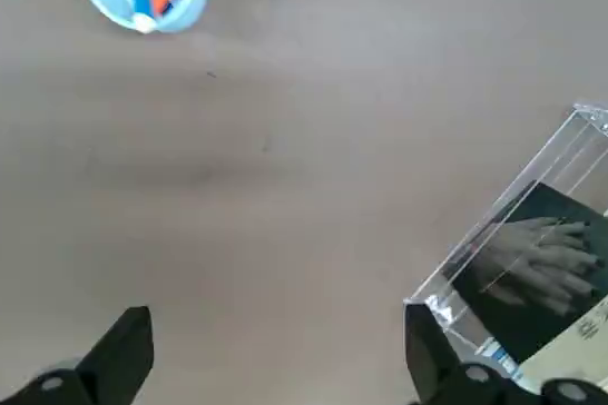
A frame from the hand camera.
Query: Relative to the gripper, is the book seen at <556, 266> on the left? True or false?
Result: false
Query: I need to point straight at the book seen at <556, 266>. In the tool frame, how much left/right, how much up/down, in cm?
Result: 25.6cm to the right, 8.6cm down
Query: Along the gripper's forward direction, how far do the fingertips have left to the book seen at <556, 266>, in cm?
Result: 26.3cm
